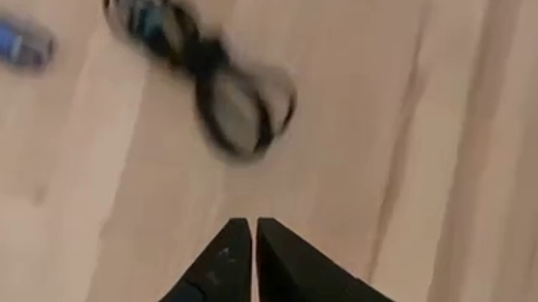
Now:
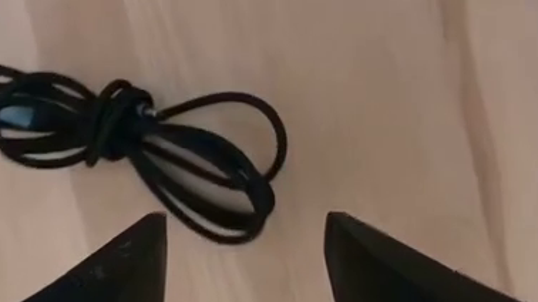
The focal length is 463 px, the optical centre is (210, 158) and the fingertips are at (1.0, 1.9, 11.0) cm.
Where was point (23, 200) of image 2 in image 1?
[110, 67]
